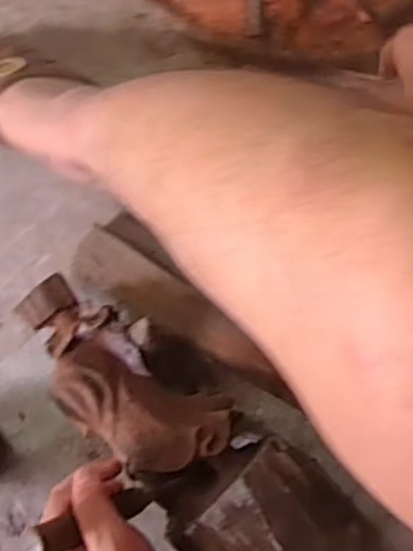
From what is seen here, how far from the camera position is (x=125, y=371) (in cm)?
57.1

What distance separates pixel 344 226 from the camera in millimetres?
200

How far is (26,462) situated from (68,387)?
13.3cm

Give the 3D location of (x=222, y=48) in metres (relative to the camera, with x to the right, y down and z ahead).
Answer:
(0.015, -0.214, 0.609)

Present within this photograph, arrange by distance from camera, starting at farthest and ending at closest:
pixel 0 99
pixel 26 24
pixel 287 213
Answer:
pixel 26 24, pixel 0 99, pixel 287 213

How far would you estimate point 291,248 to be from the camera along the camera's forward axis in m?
0.22

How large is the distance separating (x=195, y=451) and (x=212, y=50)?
36.0 cm

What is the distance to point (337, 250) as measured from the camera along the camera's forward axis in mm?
201

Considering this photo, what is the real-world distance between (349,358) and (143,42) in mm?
515

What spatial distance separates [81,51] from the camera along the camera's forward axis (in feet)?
2.06

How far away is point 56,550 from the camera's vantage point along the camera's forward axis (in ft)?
1.48

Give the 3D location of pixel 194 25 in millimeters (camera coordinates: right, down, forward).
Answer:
(-11, -234, 604)

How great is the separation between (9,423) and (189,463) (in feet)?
0.67

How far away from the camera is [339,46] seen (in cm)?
58.8

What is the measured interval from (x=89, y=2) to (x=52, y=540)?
1.544 ft

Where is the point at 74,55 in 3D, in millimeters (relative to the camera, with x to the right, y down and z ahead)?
(-123, -208, 623)

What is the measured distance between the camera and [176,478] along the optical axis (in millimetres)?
546

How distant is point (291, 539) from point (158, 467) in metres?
0.12

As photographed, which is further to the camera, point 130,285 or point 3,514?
point 3,514

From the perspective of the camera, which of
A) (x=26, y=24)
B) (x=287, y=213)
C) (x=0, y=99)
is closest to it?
(x=287, y=213)

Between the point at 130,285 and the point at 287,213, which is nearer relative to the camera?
the point at 287,213

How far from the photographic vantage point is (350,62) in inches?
23.29

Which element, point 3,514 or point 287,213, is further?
point 3,514
